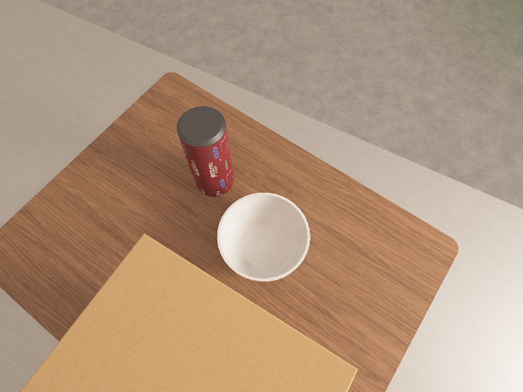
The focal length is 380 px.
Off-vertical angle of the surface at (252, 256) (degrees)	87 degrees
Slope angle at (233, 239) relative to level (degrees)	49 degrees
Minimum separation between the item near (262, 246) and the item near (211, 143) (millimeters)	35 mm
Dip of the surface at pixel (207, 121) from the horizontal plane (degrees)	0 degrees
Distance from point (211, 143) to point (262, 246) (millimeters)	156 mm
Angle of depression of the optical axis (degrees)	65 degrees
